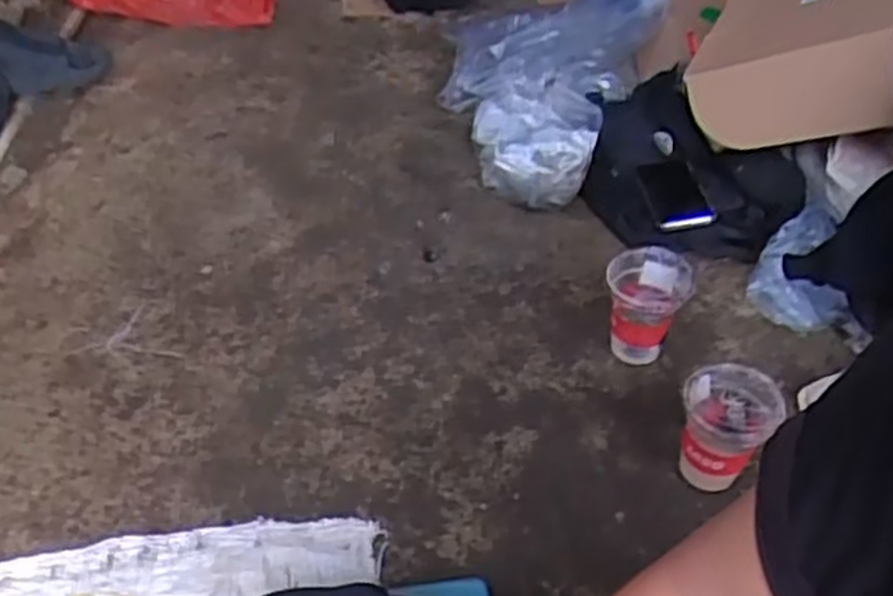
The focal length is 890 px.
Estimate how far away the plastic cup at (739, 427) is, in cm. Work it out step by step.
Edges: (726, 362), (726, 490)
Physical size ≈ 12.8 cm
Size in pixels = 490 − 362 = 128 px
Depth = focal length × physical size ÷ size in pixels = 890 × 12.8 ÷ 128 = 89.0 cm
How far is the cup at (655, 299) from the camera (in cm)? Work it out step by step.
Edges: (646, 247), (646, 365)
Physical size ≈ 13.5 cm
Size in pixels = 365 − 247 = 118 px
Depth = focal length × physical size ÷ size in pixels = 890 × 13.5 ÷ 118 = 101.8 cm
